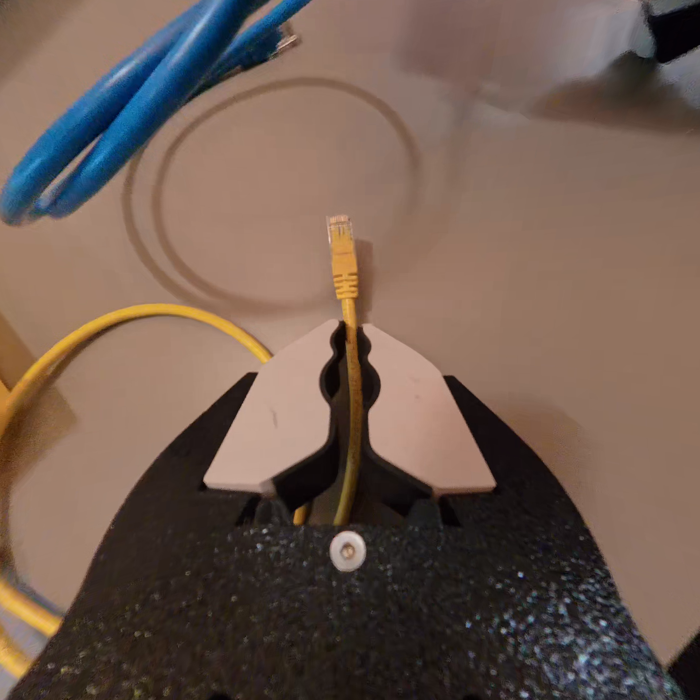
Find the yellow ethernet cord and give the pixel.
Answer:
[352, 382]

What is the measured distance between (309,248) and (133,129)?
0.102 metres

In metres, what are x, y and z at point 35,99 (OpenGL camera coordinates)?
(-0.218, 0.174, -0.204)

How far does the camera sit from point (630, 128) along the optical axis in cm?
14.8

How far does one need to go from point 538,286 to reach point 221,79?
22.8cm

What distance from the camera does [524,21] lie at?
16.5cm

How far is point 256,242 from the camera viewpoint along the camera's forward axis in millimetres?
166

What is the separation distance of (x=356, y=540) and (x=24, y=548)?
0.213 metres

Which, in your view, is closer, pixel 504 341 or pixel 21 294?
pixel 504 341

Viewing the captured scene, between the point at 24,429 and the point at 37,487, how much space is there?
0.111 feet

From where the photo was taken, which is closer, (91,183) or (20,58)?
(91,183)

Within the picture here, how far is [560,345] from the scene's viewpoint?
0.449ft

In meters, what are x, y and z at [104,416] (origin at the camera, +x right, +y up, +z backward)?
(-0.135, -0.037, -0.161)

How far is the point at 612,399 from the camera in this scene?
0.131 meters

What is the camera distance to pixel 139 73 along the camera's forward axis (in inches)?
2.36

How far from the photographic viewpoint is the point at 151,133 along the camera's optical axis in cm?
6.6

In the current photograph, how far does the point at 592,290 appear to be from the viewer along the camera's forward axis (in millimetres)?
139

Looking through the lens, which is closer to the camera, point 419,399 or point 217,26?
point 217,26
